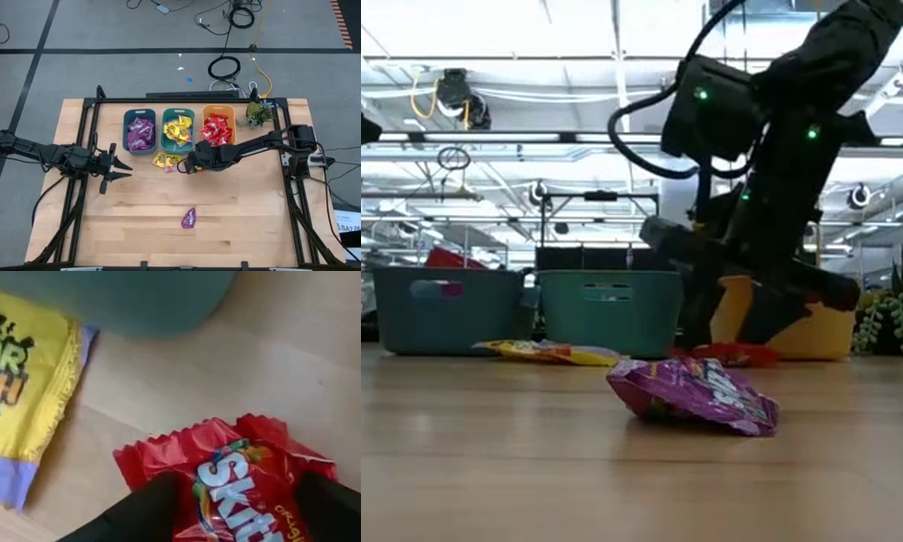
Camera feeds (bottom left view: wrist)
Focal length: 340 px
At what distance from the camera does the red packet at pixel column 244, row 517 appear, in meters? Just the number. 0.083
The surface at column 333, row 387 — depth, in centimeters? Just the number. 8.5
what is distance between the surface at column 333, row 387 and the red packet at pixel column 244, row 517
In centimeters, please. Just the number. 4.0
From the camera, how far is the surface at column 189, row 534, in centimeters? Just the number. 8.6
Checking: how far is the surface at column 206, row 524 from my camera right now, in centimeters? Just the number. 8.5
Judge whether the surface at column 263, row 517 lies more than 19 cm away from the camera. No
